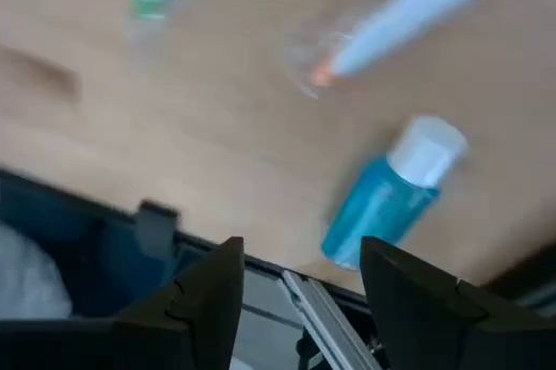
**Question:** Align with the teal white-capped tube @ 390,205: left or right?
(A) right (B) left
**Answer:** A

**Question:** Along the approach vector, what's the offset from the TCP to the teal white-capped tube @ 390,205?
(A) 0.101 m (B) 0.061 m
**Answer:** B

